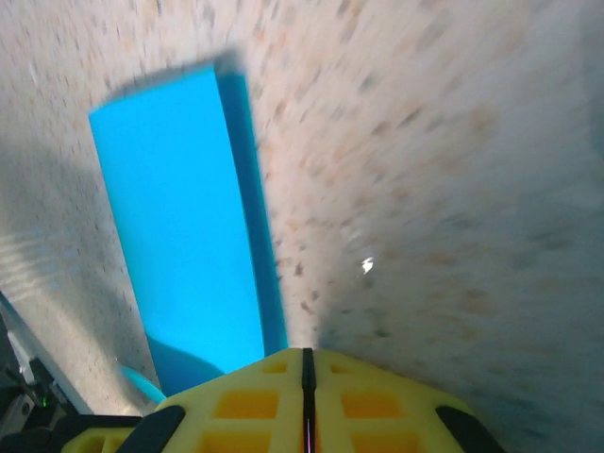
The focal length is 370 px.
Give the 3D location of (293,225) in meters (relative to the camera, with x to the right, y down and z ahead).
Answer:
(-0.002, -0.001, 0.088)

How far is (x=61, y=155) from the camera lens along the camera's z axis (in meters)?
0.18

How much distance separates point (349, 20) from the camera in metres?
0.06

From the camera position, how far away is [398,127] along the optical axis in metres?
0.06

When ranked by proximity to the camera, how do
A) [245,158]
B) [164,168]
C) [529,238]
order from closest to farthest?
[529,238] → [245,158] → [164,168]

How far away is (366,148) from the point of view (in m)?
0.07

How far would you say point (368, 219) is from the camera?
73mm

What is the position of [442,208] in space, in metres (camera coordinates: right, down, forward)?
(0.023, -0.004, 0.062)

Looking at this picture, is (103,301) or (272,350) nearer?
(272,350)

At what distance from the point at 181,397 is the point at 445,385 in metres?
0.05

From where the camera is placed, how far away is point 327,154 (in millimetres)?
75

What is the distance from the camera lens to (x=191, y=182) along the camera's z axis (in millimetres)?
102

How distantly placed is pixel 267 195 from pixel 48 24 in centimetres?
13.2

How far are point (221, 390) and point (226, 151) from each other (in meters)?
0.05

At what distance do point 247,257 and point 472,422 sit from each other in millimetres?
60

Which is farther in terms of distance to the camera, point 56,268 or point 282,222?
point 56,268

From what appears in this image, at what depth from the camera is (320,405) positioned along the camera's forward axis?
63 mm

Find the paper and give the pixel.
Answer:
(179, 226)
